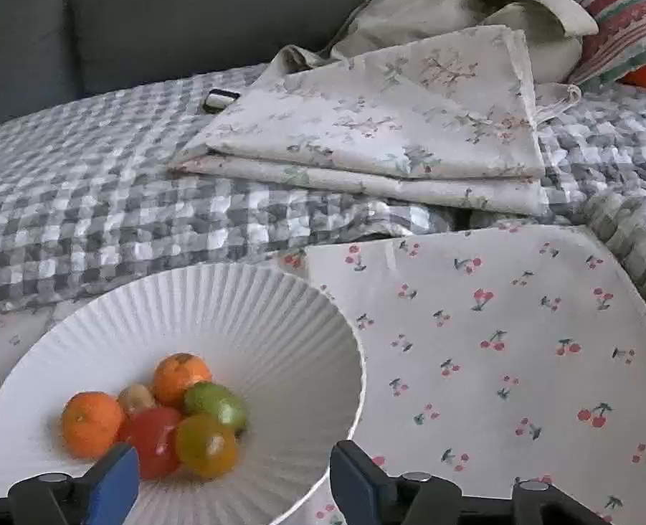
From the spot at (399,245) to the tablecloth at pixel (521,345) it is 11.4 cm.
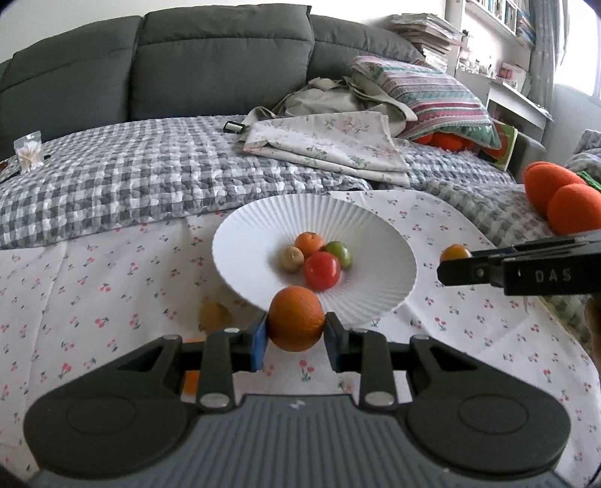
From the small brown fruit at pixel (214,314) to the white ribbed plate at pixel (376,233) it is 21.1 cm.
